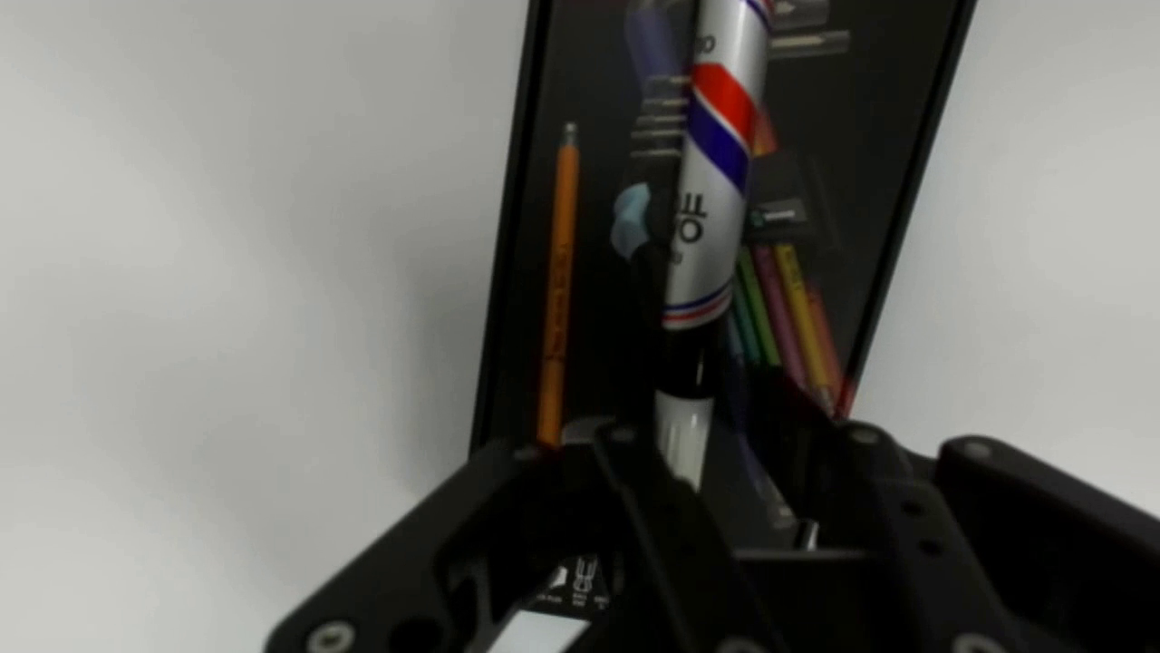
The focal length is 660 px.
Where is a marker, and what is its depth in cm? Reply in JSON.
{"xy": [730, 43], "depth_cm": 13.6}
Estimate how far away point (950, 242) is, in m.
0.19
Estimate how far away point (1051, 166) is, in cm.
18.4
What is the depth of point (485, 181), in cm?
18.8
